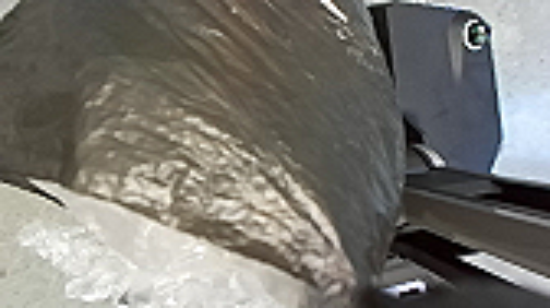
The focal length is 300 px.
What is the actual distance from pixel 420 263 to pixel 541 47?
3.855 ft

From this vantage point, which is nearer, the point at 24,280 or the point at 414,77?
the point at 414,77

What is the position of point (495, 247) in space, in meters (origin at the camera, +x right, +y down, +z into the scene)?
(0.157, 0.066, 0.210)

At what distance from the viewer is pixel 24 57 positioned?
14.3 centimetres

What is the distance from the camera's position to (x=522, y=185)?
25.0 cm

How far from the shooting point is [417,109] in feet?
1.601

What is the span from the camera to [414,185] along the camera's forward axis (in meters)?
0.264

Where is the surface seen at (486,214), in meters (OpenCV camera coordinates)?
(0.153, 0.044, 0.215)

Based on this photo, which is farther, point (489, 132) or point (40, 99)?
point (489, 132)

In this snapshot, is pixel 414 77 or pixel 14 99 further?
pixel 414 77

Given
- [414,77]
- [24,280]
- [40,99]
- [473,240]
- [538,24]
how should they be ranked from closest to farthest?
1. [40,99]
2. [473,240]
3. [414,77]
4. [24,280]
5. [538,24]

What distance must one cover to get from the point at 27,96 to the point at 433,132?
524mm

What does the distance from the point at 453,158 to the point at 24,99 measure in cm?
56.9

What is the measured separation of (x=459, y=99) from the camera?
0.525 m

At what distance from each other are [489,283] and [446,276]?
0.301 feet

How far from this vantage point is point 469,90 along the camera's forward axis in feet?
1.748

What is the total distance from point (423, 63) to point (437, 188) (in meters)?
0.324

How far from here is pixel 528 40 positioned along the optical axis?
3.254ft

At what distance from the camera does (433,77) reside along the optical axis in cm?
50.7

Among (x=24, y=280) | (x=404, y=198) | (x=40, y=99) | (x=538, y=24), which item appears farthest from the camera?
(x=538, y=24)

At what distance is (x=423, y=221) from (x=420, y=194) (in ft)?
0.074

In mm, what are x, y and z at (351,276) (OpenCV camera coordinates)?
(31, 49, 118)

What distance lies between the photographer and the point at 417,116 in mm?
485
